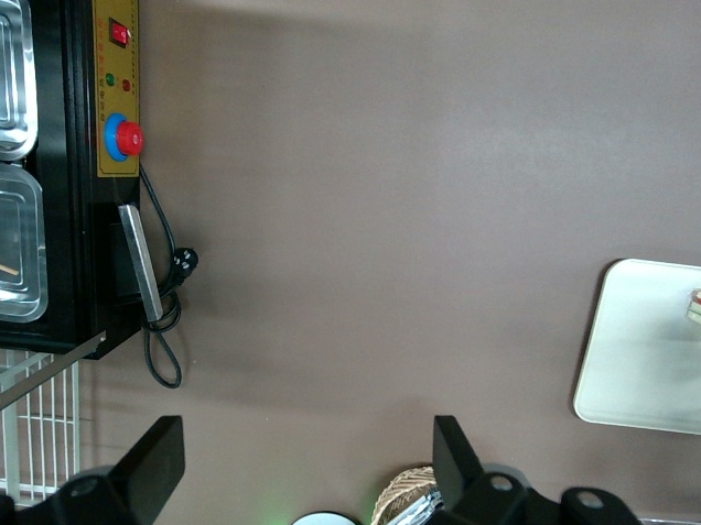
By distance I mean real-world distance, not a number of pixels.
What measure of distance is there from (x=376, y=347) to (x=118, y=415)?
42.2 cm

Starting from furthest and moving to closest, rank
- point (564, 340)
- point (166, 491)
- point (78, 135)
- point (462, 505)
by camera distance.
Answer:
point (564, 340) > point (78, 135) > point (166, 491) > point (462, 505)

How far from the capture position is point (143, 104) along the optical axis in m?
0.565

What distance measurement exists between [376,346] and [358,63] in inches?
15.30

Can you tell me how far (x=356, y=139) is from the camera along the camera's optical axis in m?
0.569

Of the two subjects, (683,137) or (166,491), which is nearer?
(166,491)

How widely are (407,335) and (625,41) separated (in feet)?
1.553

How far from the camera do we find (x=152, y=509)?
4.54 inches

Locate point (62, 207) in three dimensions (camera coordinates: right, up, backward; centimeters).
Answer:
(-30.0, 5.7, -44.5)

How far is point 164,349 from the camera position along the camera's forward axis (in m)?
0.640

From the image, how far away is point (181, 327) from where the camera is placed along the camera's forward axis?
63.6cm

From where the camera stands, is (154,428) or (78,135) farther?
(78,135)

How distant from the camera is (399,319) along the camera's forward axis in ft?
2.030

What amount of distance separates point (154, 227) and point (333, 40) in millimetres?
349

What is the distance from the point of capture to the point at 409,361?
0.632 meters

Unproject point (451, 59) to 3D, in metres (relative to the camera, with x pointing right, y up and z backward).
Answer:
(0.129, 0.258, -0.545)

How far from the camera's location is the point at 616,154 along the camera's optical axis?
562mm

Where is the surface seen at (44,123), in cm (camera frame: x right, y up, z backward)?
(-30.7, 13.9, -43.2)

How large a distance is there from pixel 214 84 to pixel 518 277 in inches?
19.23

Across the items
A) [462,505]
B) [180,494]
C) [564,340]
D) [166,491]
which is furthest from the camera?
[180,494]

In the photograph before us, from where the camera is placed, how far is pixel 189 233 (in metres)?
0.604

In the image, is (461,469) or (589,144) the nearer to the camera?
(461,469)

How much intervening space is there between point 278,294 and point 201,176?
0.637 ft
